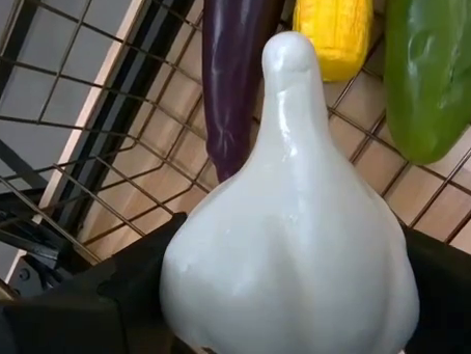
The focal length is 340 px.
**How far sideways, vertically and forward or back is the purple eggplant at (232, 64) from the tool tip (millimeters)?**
left 20 / up 47 / forward 85

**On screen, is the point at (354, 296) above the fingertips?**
no

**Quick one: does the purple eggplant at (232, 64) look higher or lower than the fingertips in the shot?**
higher

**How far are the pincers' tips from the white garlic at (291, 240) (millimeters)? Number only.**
44

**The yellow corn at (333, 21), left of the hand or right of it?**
right

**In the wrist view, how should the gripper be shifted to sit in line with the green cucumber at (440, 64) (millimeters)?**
right 71 / up 49

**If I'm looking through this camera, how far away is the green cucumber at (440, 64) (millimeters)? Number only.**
142

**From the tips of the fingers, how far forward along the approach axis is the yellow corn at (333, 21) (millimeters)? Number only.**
68

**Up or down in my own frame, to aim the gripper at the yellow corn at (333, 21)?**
up

